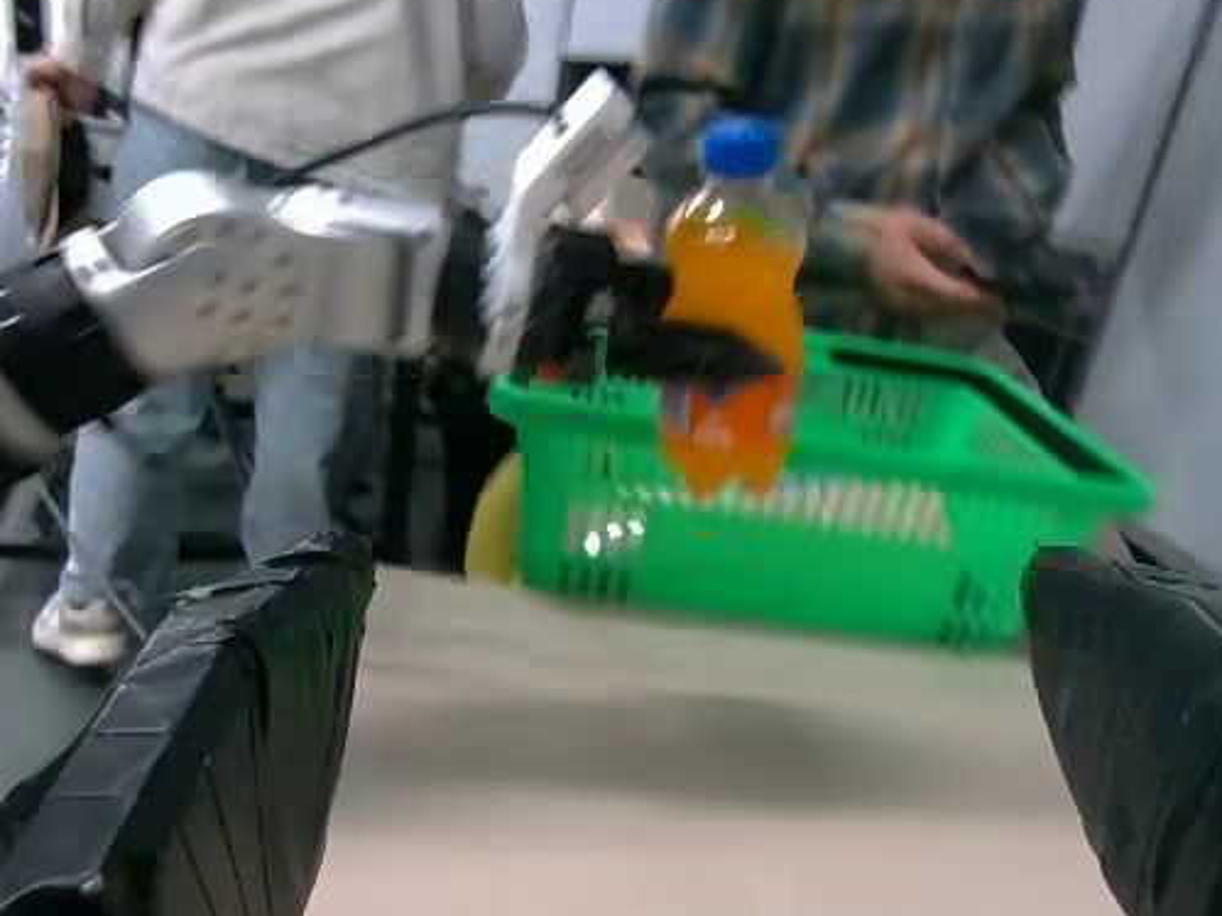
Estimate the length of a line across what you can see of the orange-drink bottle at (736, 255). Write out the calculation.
Real span ~ 16.7 cm
Opposite edges: (730, 482), (741, 119)
Span in pixels = sqrt((741 - 730)**2 + (482 - 119)**2) = 363 px
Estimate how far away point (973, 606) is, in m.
0.603
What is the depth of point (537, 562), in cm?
61.1
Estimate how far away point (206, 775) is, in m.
0.062
